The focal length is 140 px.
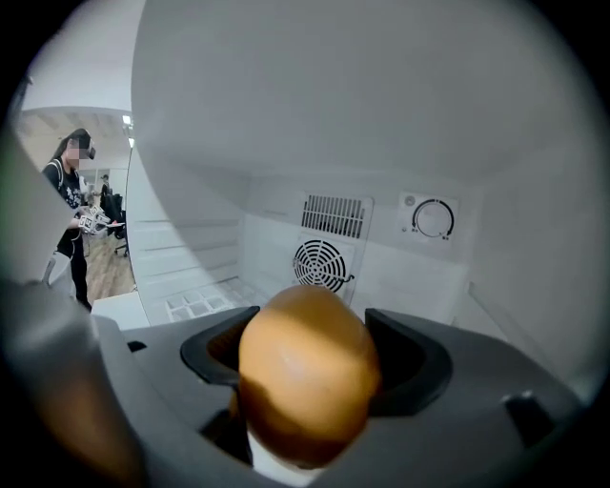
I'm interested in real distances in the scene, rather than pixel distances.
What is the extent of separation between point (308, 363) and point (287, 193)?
22.0 cm

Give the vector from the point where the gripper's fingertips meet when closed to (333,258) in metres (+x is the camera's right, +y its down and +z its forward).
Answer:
(0.040, -0.027, 0.084)

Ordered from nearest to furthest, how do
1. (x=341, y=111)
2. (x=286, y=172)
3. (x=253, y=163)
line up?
(x=341, y=111), (x=253, y=163), (x=286, y=172)

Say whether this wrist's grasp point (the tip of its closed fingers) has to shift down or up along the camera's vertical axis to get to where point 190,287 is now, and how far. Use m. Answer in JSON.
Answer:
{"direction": "down", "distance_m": 0.033}

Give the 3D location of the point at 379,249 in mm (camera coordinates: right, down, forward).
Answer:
(85, 12, 161)

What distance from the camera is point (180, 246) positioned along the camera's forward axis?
0.598 feet

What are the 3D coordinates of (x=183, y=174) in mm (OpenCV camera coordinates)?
(-184, -95, 161)

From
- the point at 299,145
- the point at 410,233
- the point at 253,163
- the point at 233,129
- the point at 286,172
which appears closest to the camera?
the point at 233,129

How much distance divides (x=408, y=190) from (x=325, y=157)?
98 millimetres

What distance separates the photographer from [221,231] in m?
0.241

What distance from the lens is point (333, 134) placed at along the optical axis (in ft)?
0.296

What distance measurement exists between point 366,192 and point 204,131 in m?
0.181

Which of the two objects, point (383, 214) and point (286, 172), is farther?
point (286, 172)

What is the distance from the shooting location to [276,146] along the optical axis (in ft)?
0.405

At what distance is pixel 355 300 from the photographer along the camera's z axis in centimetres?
17.9

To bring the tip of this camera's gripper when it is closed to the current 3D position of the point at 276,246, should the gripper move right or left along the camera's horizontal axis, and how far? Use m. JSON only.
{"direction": "left", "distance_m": 0.048}

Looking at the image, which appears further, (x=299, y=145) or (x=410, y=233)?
(x=410, y=233)

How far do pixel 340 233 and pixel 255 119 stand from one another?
6.03 inches

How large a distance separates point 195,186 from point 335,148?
0.212m

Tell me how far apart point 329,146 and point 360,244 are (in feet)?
0.384

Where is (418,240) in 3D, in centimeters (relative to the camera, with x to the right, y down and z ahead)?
(12.2, 0.2, 13.6)

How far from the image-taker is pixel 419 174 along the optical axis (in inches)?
4.48

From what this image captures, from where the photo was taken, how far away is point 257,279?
0.278m

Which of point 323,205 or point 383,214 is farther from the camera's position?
point 323,205

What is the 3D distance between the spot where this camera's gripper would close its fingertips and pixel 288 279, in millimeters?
136

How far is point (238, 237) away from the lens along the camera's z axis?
10.86 inches

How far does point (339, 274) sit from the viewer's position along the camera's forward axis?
18.7 cm
